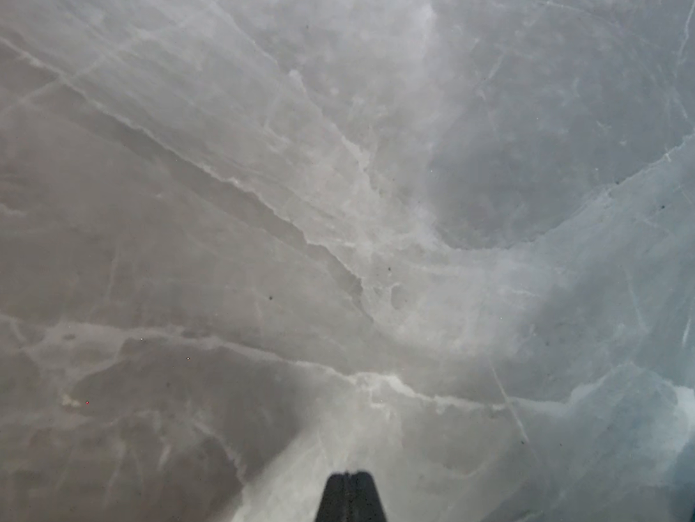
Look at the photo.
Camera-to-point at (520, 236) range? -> 146 millimetres
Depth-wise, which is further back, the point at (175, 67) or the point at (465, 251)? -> The point at (465, 251)
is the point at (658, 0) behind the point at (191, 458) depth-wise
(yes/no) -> Yes
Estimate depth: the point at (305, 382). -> 116 millimetres
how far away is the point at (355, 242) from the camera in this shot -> 123 millimetres
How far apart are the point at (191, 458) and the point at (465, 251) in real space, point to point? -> 95 millimetres
